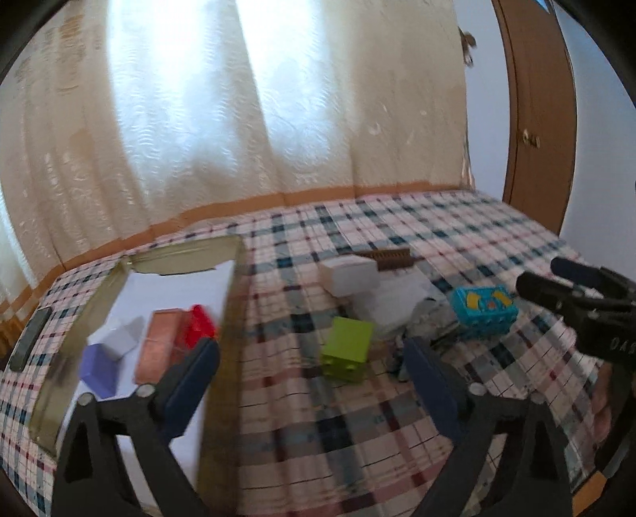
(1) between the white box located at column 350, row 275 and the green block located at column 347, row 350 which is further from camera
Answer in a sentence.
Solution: Seen from the camera, of the white box located at column 350, row 275 and the green block located at column 347, row 350 the further one is the white box.
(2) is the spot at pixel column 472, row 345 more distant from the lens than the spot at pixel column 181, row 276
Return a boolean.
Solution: false
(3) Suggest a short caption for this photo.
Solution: Robot gripper over a checked tablecloth
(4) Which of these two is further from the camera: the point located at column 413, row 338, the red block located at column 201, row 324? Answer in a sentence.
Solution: Checking the point located at column 413, row 338 against the red block located at column 201, row 324, the farther from the camera turns out to be the red block.
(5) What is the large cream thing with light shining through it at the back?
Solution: It's a curtain with an orange-brown band near its lower edge.
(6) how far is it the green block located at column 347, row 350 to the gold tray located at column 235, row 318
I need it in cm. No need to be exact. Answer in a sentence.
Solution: The direct distance between the green block located at column 347, row 350 and the gold tray located at column 235, row 318 works out to 10 centimeters.
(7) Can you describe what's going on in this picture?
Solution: A table with a plaid cloth holds a gold-rimmed tray and an assortment of small blocks and other items, some in the tray and some beside it. Black gripper jaws reach in from the bottom of the view, and more black mechanical parts show at the right. Behind the table are a pale curtain with light coming through it and a brown door in a white wall.
